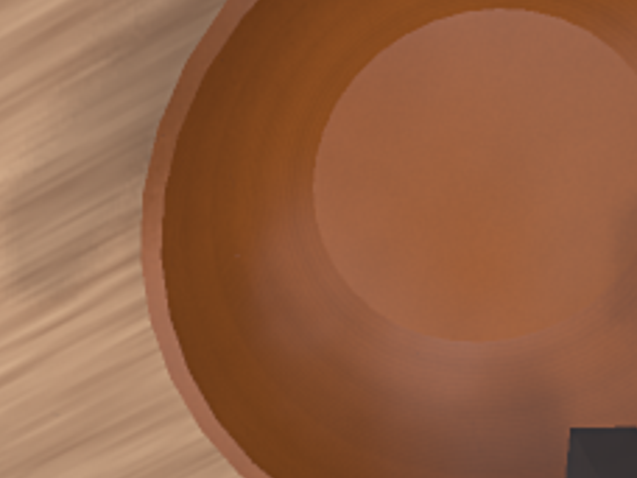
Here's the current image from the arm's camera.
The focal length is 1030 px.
Using depth, how far is point x=582, y=15 from the bowl located at x=532, y=197?
33 mm

From the camera's point of view, is the bowl located at x=532, y=197 more than 400 mm away? Write 1 for yes and 0 for no.
0

Depth reading at point x=599, y=110?
178 mm

How far apart are point x=364, y=138 and point x=29, y=68 in real space, point to point?
58 mm

Work out how far point x=121, y=415 is from point x=535, y=303.
80 mm

distance from camera to point x=121, y=415?
198 mm

